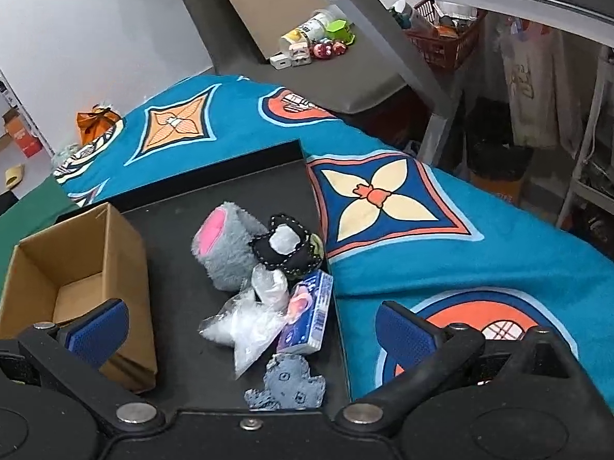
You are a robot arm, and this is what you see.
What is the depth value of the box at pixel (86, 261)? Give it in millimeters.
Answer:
The depth is 467 mm.
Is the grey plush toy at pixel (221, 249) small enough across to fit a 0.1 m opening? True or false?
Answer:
True
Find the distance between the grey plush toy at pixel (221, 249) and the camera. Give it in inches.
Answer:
Maybe 14.5 in.
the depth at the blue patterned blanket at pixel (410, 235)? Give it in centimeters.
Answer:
38.4 cm or so.
